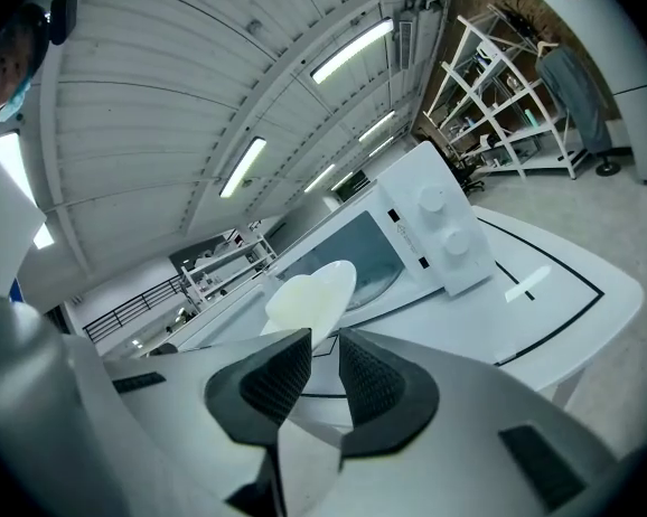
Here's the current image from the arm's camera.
Q1. Depth to pixel (324, 385), please. No need to be exact.
A1. 0.3 m.

Q2. Is pixel (177, 225) nearer to the camera than pixel (218, 114), or the other way round?
A2. Pixel (218, 114).

Q3. depth from camera for pixel (280, 282)
No need to be exact.
A3. 0.4 m.

Q4. I'd like to know the distance between pixel (218, 114) and pixel (279, 152). No need to be exact.
A4. 1.7 m.

Q5. Which of these is closer to the viewer: pixel (343, 197) or pixel (279, 152)?
A5. Pixel (279, 152).

Q6. how far pixel (441, 198) from pixel (177, 225)
No need to be exact.
A6. 3.9 m.

